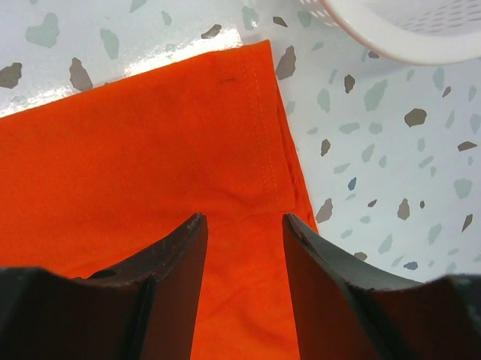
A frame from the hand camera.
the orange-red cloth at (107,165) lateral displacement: Left 93mm
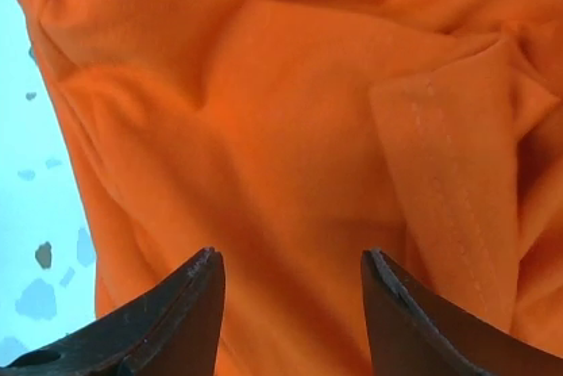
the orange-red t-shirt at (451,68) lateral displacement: Right 45mm
